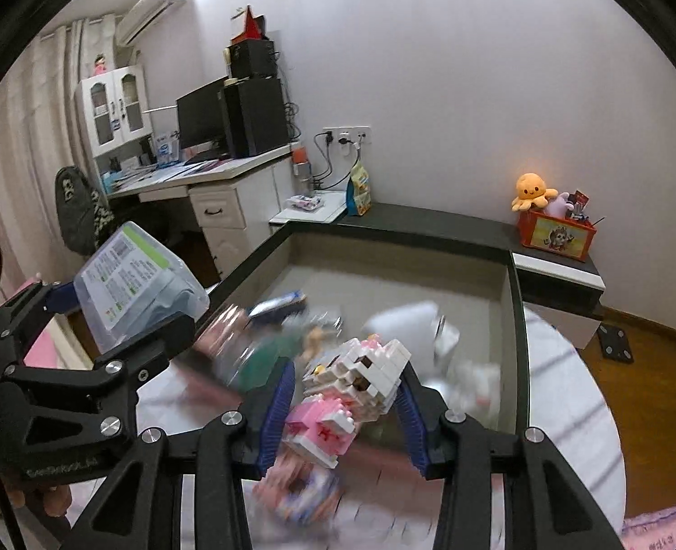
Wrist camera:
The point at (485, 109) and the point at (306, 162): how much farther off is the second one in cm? 39.9 centimeters.
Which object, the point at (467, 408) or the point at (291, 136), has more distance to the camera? The point at (291, 136).
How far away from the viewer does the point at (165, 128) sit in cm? 165.4 centimeters.
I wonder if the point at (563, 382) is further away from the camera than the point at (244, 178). No.
